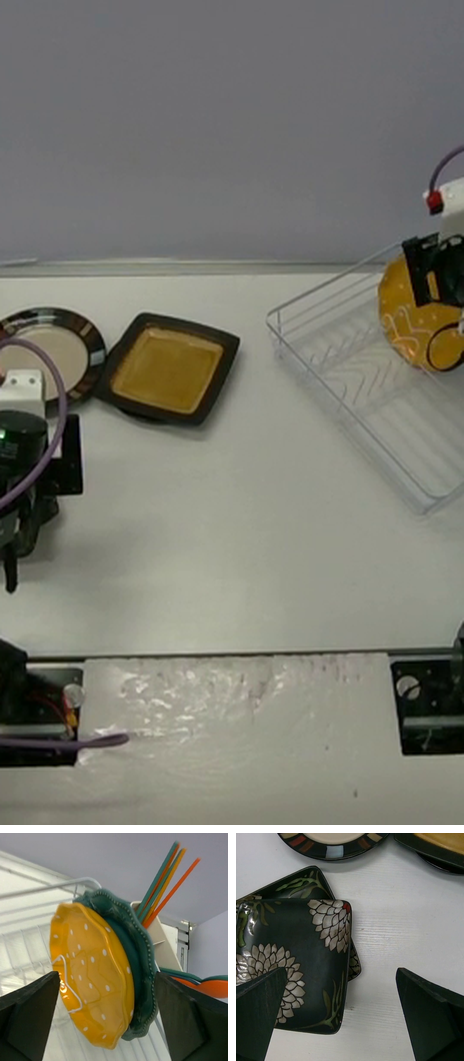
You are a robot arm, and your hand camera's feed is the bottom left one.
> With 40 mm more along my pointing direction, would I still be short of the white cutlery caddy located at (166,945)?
Yes.
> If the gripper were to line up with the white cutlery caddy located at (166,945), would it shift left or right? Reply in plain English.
Right, I think.
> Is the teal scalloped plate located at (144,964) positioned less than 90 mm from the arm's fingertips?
Yes.
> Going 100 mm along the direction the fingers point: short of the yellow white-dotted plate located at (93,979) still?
No.
